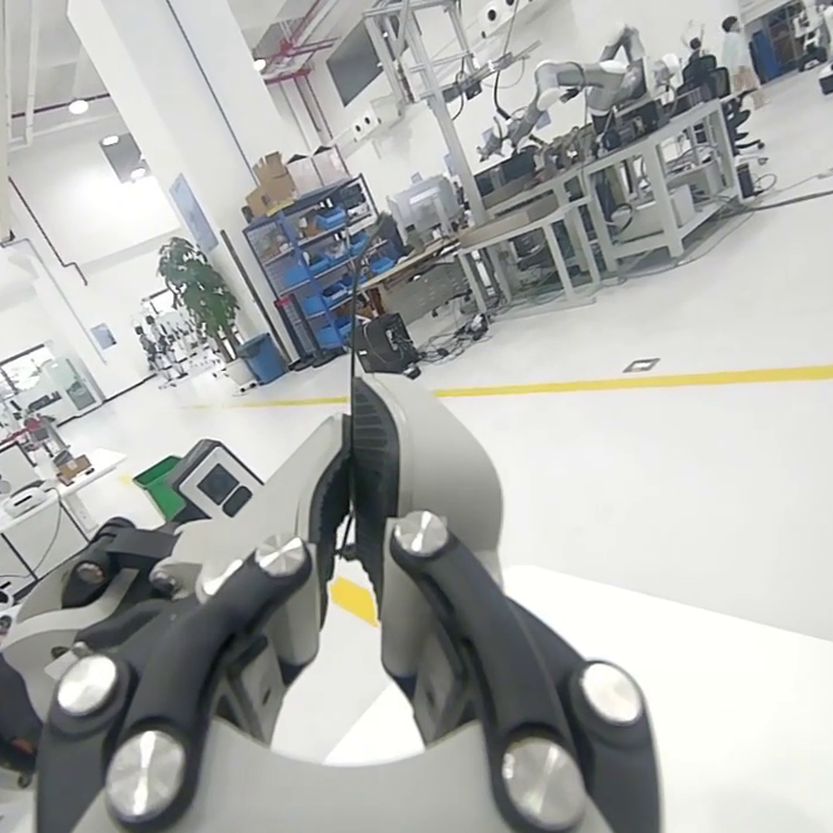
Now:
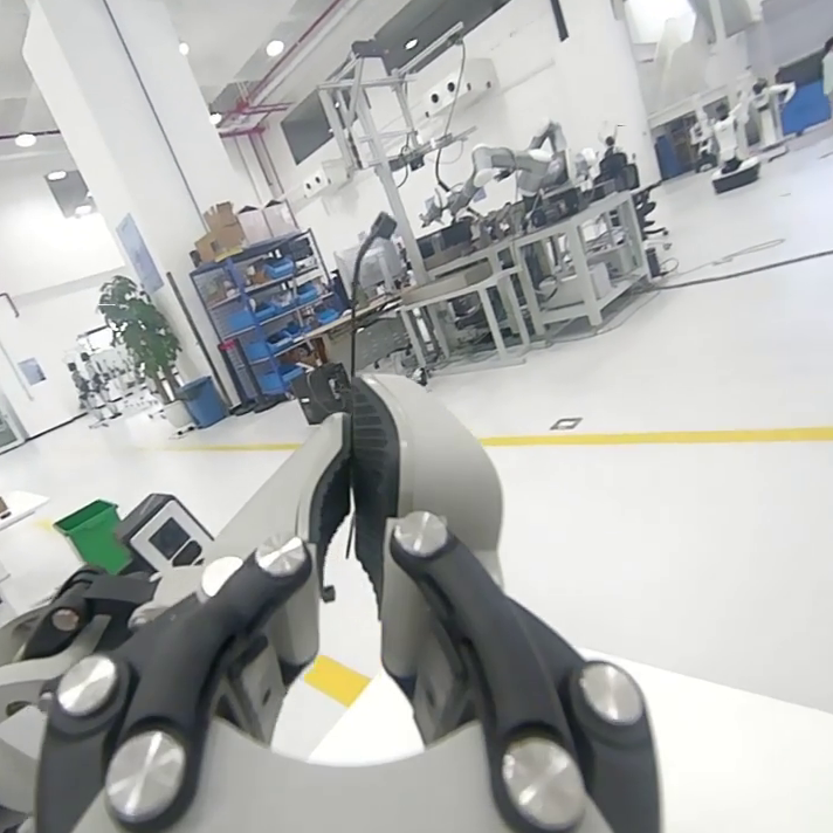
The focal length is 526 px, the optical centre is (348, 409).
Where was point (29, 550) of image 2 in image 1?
[113, 502]
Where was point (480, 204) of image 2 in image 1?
[544, 130]
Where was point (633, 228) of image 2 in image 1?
[722, 143]
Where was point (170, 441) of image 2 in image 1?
[234, 398]
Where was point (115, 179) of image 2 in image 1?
[165, 139]
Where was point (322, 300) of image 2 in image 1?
[376, 248]
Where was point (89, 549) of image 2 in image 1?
[163, 500]
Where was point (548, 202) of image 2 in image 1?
[622, 121]
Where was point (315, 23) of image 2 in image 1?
out of view
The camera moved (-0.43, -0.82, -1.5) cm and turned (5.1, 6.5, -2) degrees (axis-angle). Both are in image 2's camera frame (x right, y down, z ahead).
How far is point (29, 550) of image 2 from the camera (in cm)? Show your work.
Same point in image 1: (113, 502)
Lens distortion: small
With the camera's turn undone = (113, 502) rotated by (-5.1, -6.5, 2) degrees = (27, 548)
Disparity in x = 27 - 29 = -2 px, too small to triangulate
Depth by eye: about 372.3 cm
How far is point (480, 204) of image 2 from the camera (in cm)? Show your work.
Same point in image 1: (544, 130)
Lens distortion: small
With the camera's turn undone = (544, 130) rotated by (-5.1, -6.5, 2) degrees = (480, 201)
Disparity in y = 201 - 204 = -3 px, too small to triangulate
Depth by eye: about 403.6 cm
